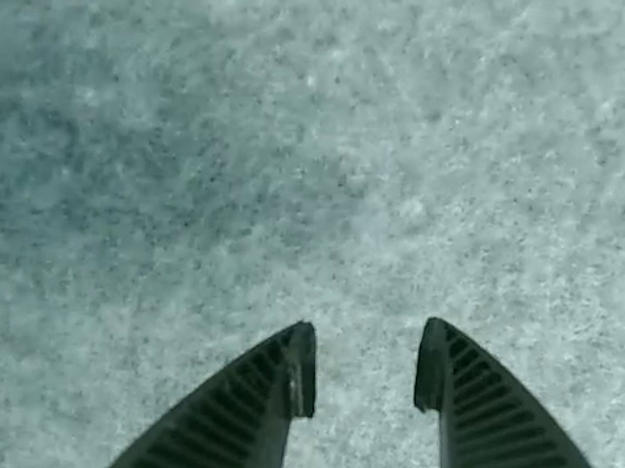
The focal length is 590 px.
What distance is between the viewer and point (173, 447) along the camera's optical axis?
9.2 centimetres

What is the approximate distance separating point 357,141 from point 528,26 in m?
0.054

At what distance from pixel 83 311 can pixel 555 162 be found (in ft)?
0.434

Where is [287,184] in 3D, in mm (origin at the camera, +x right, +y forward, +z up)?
(-7, 158, 13)

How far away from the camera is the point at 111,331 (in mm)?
163

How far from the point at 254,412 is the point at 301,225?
0.065m

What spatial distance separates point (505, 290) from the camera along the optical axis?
159 mm

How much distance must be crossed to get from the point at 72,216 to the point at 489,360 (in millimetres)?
112

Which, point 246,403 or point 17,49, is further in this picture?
point 17,49

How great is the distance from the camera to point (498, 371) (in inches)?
4.17

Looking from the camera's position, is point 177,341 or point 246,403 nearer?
point 246,403

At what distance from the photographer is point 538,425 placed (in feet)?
0.303

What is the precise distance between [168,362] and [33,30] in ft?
0.303

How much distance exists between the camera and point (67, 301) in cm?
16.3

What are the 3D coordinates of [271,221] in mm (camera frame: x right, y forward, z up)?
(-11, 159, 3)

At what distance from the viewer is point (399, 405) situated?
0.164m

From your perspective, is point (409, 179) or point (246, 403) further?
point (409, 179)

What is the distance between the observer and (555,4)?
151mm

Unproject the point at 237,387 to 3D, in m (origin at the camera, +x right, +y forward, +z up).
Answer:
(-0.013, 0.107, -0.028)

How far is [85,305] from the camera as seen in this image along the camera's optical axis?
0.534ft

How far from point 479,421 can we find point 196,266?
0.296 ft
